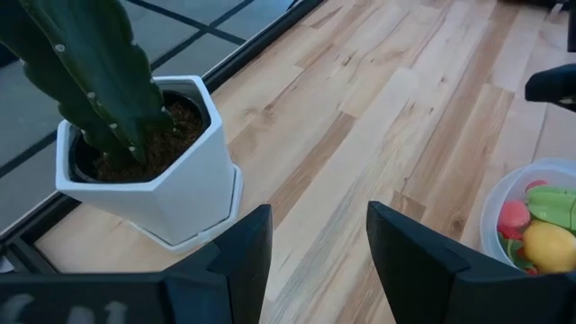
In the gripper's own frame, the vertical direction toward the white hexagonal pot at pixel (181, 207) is down.
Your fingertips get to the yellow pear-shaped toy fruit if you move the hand 239 mm right, 109 mm down and 141 mm forward.
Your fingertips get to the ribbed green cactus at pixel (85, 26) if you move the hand 125 mm left, 73 mm up and 80 mm forward.
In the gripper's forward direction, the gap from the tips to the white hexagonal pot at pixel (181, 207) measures 125 mm.
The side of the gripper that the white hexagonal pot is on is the left.
